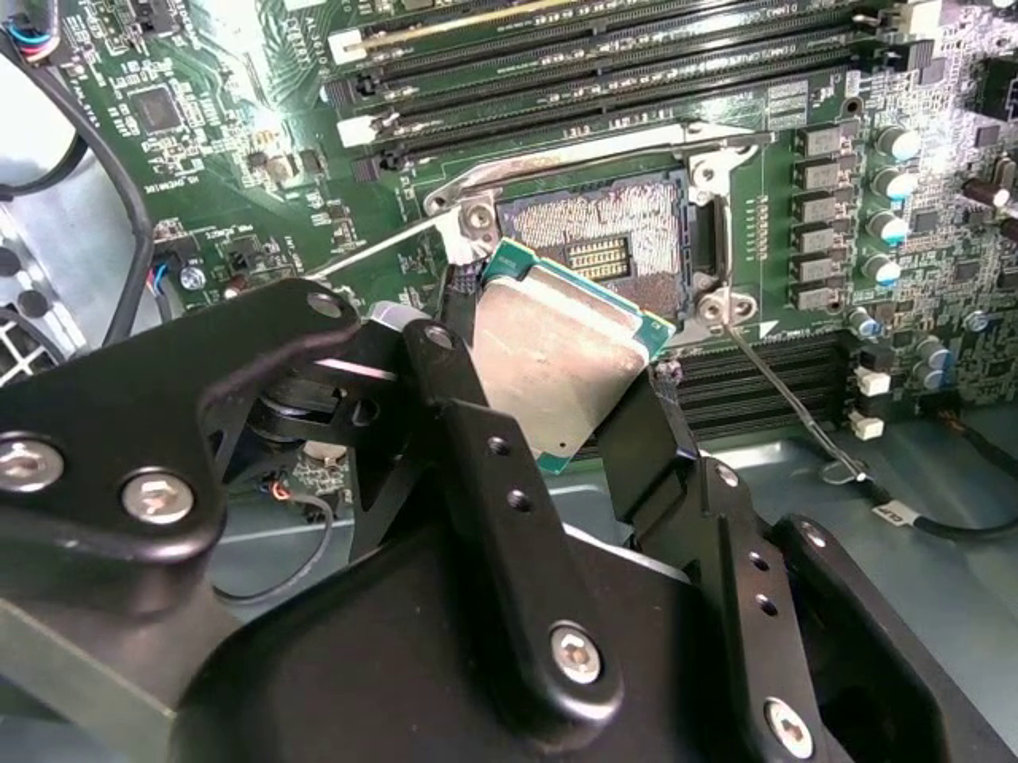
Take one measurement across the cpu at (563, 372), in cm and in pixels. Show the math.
Actual size ≈ 3.9 cm
Opposite edges: (475, 324), (618, 402)
Size in pixels = √((618 - 475)² + (402 - 324)²) = 163 px
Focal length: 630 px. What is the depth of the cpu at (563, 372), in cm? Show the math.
Distance from the camera = focal length · actual size / size in pixels = 630 · 3.9 / 163 = 15.1 cm
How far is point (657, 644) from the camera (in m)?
0.08
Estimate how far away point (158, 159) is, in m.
0.19
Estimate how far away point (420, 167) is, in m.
0.19
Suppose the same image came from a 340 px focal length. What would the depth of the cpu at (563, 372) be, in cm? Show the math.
Distance from the camera = focal length · actual size / size in pixels = 340 · 3.9 / 163 = 8.1 cm
